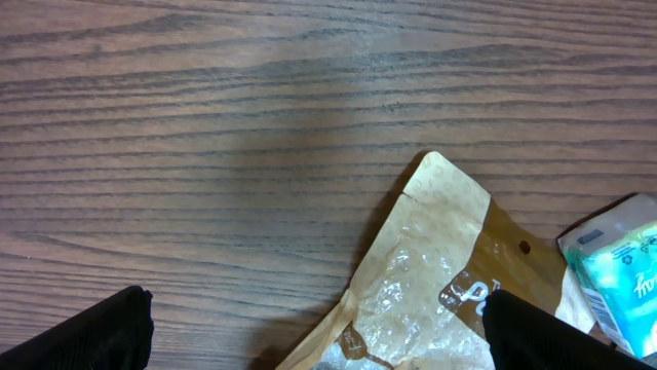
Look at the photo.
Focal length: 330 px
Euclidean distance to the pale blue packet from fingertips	15.7 cm.
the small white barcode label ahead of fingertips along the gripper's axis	6.7 cm.
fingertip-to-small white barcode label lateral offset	Right 15.0 cm.
